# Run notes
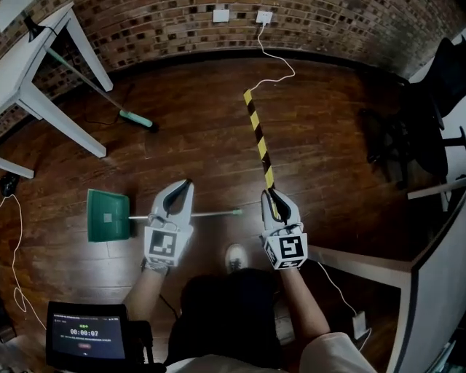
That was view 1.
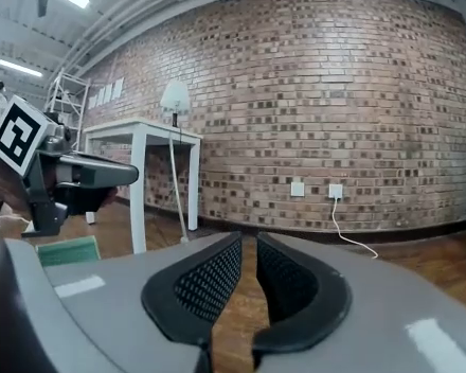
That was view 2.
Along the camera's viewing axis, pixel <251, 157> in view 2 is 1122 mm out.
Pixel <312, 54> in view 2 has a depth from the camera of 842 mm.
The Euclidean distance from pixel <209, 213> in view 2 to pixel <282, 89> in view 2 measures 1101 mm.
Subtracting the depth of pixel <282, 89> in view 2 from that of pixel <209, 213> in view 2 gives 332 mm.
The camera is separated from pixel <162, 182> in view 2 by 1465 mm.
